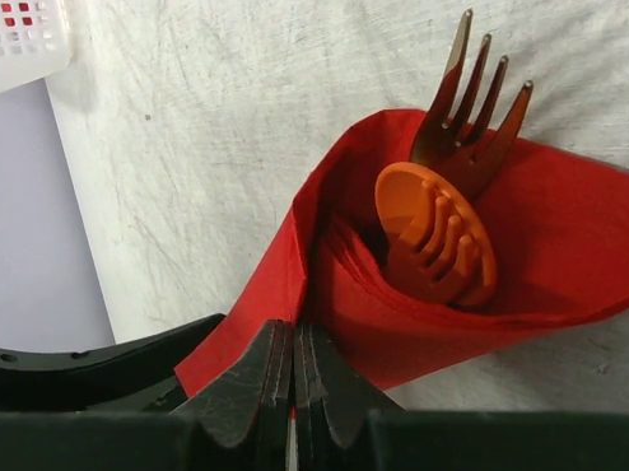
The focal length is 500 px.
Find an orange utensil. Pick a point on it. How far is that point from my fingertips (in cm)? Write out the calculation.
Where the fingertips would meet: at (285, 325), depth ≈ 14.9 cm
Orange utensil: at (441, 262), depth ≈ 11.4 cm
Forward = object depth − fingertip depth = 11.4 − 14.9 = -3.5 cm
Right of the fingertips ≈ 3.6 cm
Down from the fingertips ≈ -1.9 cm
Straight-line distance = √(forward² + right² + down²) = √((-3.5)² + 3.6² + (-1.9)²) = 5.4 cm
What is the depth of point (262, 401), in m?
0.084
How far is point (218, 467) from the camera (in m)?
0.043
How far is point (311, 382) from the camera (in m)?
0.094
